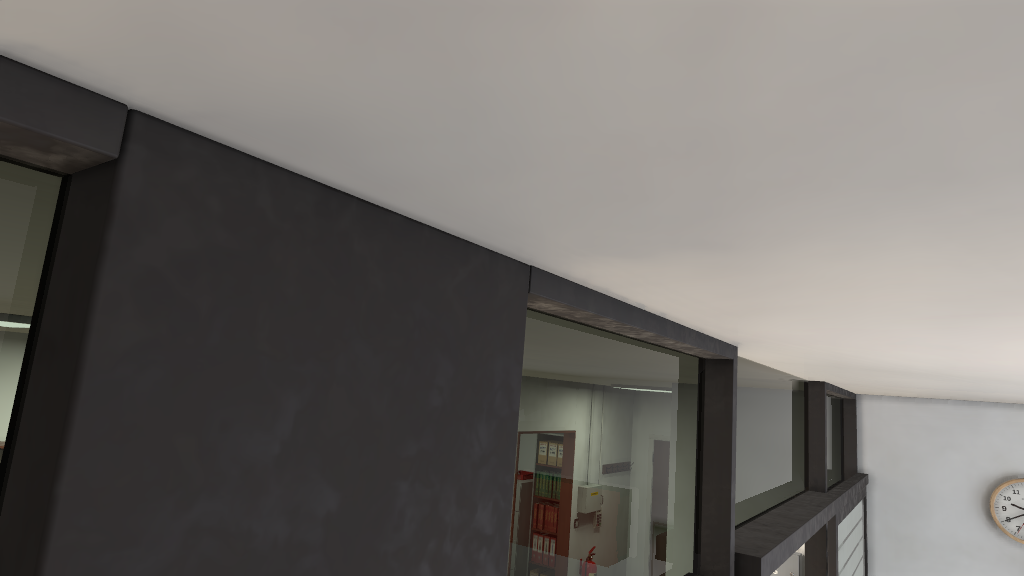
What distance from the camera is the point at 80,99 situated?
0.294 meters

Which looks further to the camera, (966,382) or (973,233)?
(966,382)

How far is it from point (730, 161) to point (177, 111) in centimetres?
29.6

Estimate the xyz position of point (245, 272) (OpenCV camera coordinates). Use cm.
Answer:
(-16.1, -0.9, 36.3)

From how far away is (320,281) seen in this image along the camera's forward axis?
40.8 cm

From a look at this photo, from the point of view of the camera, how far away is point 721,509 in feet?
4.007

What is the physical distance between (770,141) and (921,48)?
3.38 inches

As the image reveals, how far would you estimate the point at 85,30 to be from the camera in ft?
0.804

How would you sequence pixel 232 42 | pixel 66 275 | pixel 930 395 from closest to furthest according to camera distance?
pixel 232 42 → pixel 66 275 → pixel 930 395

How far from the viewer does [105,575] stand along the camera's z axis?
29.7cm

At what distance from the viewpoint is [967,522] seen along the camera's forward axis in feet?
9.654

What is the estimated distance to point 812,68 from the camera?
0.230 metres

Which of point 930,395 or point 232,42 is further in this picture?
point 930,395

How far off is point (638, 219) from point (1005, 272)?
1.092ft

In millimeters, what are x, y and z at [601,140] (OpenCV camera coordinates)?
(46, -76, 310)

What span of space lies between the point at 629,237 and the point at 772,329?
59.5cm

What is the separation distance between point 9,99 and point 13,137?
0.082 ft

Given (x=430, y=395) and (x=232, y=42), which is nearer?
(x=232, y=42)

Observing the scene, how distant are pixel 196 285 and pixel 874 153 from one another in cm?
36.8

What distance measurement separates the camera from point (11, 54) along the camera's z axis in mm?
270

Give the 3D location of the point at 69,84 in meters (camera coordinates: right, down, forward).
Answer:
(-0.215, -0.099, 0.291)

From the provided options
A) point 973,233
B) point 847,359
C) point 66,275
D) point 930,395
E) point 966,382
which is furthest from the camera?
point 930,395

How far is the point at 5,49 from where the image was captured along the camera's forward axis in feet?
0.872
